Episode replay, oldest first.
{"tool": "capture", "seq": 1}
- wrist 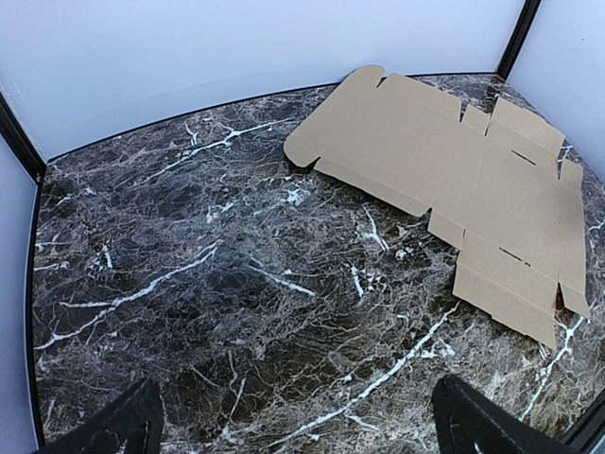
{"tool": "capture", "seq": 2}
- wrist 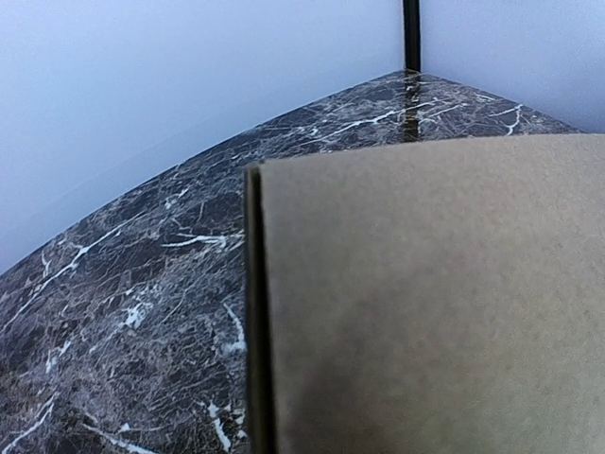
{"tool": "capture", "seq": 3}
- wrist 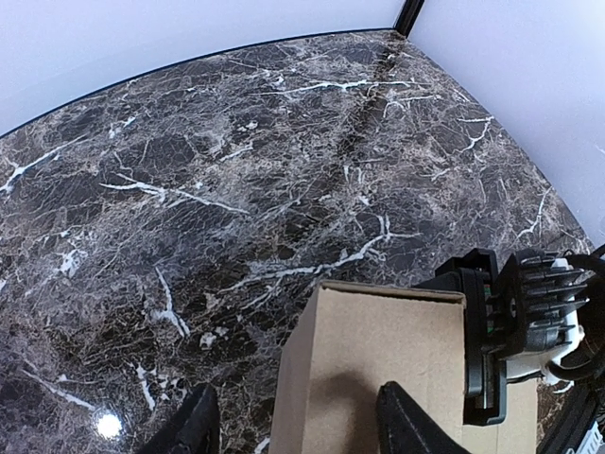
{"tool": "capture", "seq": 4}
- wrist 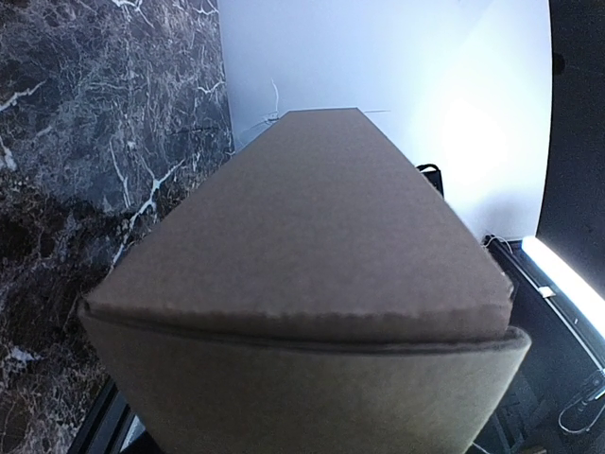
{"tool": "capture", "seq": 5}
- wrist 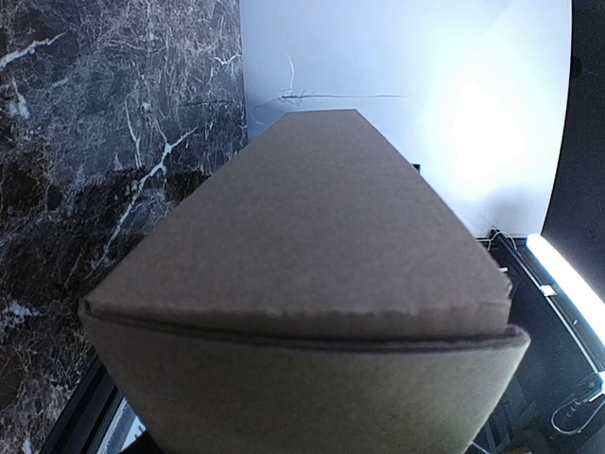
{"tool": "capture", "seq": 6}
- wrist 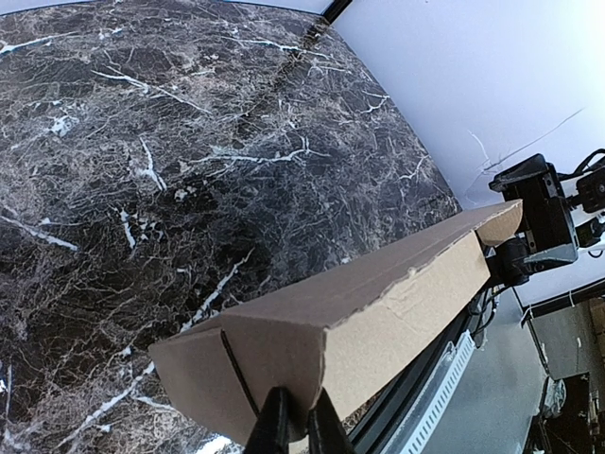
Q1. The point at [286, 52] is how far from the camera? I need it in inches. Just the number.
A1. 22.0

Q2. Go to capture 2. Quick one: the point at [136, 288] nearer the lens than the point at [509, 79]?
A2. yes

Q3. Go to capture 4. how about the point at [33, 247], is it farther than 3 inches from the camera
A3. yes

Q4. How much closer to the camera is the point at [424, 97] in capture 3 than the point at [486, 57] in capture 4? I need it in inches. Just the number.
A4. 7.7

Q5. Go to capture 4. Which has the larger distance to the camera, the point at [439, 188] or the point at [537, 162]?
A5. point at [537, 162]

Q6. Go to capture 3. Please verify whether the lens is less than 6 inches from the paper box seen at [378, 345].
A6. yes

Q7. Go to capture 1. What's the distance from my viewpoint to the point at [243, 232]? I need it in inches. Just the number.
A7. 16.0

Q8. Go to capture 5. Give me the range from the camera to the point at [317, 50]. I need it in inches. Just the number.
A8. 27.8

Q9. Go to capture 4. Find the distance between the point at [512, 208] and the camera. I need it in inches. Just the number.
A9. 33.7

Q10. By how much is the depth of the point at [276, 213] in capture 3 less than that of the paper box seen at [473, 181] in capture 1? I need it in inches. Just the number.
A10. 5.5

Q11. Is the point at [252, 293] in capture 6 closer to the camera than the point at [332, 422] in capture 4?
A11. no

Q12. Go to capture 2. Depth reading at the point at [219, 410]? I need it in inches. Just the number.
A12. 8.2

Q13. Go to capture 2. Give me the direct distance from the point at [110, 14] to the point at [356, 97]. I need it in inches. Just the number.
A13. 17.6

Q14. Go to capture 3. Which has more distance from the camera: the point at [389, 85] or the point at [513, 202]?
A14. point at [389, 85]

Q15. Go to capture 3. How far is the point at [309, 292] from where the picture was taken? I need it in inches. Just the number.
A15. 11.8

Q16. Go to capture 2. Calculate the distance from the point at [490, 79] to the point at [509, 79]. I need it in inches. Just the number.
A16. 2.0

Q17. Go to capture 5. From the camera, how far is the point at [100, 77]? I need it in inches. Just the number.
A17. 8.5

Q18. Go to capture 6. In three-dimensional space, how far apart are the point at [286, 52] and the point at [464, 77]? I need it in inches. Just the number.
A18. 17.2

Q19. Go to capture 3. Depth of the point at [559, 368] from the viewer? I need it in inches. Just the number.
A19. 3.6

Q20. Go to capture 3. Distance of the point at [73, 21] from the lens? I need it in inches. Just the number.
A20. 11.5

